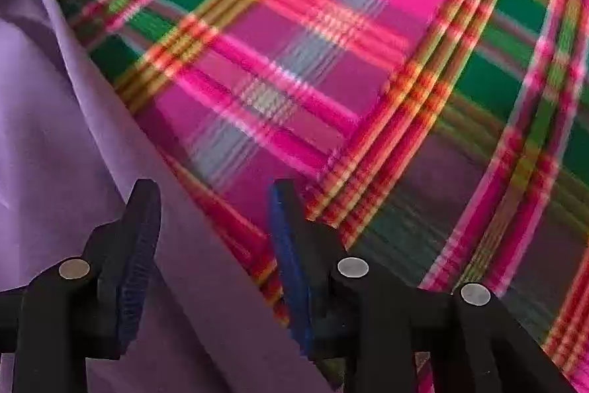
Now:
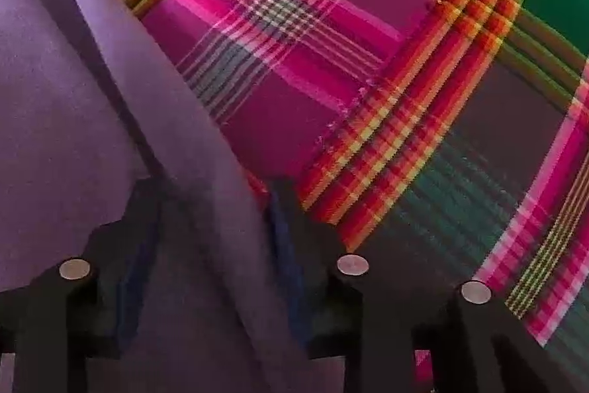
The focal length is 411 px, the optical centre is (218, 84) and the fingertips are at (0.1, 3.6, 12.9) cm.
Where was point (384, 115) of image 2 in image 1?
[346, 178]
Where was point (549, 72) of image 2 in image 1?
[473, 138]
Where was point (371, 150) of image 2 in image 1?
[337, 203]
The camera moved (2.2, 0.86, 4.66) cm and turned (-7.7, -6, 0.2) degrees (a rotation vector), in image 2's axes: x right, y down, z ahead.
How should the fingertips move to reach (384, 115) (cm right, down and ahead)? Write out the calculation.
Match in image 1: (346, 178)
Lens distortion: small
Corrected for the turn = (346, 178) rotated by (7.7, 6, -0.2) degrees = (392, 123)
Disparity in x = 392 - 384 = 8 px, too small to triangulate
Estimated depth ≈ 13.0 cm
Right of the camera ≈ 5.6 cm
Down from the camera ≈ 1.0 cm
From the fingertips = (right, down, depth) - fingertips = (5.6, 1.0, 13.0) - (0.1, 3.6, 12.9) = (5.5, -2.6, 0.1) cm
If I closed now, would that point be between the fingertips? no
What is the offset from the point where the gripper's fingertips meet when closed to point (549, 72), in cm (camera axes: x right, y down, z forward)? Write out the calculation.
Match in image 1: (473, 138)
Lens distortion: too large to triangulate
Estimated depth ≈ 11.6 cm
Right of the camera ≈ 12.4 cm
Down from the camera ≈ -0.5 cm
From the fingertips = (right, down, depth) - fingertips = (12.4, -0.5, 11.6) - (0.1, 3.6, 12.9) = (12.3, -4.1, -1.3) cm
If I closed now, would that point be between the fingertips? no
